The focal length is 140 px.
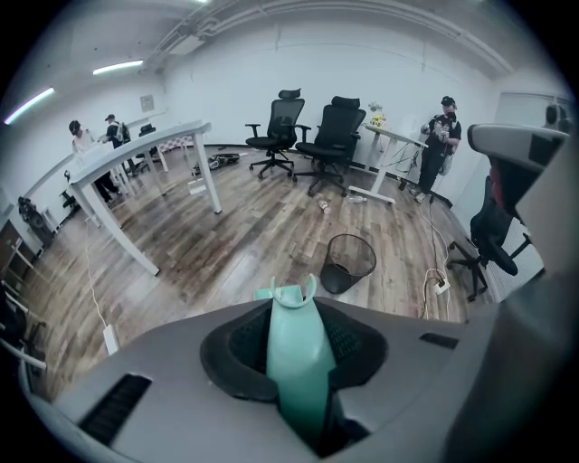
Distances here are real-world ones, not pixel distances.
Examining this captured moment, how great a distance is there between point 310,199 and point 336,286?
2.987 ft

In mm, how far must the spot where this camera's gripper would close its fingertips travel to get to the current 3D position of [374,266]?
555

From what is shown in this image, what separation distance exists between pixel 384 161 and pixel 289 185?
103.0 centimetres

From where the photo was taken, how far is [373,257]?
2.010 ft

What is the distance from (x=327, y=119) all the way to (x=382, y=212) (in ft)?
4.03

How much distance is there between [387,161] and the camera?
1080mm

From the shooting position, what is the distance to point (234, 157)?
2.03m

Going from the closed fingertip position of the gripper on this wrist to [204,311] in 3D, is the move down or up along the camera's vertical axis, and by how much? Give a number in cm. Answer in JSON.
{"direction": "down", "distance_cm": 36.7}

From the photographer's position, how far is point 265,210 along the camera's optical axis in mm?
1164

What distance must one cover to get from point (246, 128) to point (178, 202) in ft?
7.63

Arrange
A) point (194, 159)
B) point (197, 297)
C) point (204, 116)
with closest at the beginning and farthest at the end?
1. point (197, 297)
2. point (194, 159)
3. point (204, 116)

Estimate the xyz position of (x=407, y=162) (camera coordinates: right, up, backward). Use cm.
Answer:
(201.2, 116.7, -176.9)

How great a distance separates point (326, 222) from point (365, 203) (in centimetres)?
60.6

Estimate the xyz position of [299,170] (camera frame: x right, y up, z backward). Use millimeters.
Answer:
(138, 856, -1857)

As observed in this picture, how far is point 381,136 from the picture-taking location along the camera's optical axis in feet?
5.57

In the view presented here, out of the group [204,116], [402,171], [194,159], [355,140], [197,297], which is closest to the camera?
[197,297]

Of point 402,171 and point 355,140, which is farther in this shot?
point 402,171

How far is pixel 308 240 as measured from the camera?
0.94 m

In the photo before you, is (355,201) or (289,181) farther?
(289,181)

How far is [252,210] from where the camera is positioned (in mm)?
1161

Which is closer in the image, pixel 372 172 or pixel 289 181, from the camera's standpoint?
pixel 289 181

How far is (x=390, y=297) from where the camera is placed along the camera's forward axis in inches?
25.67

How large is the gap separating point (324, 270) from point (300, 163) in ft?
6.30

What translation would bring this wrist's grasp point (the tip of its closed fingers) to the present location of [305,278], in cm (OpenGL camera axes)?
(7.8, -22.5, -63.6)

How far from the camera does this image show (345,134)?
127.7 centimetres

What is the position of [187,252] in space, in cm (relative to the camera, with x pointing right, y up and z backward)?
(-71.4, -15.8, -81.5)

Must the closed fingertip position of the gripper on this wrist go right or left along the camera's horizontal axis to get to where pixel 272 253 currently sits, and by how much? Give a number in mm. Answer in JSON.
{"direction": "left", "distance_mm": 119}
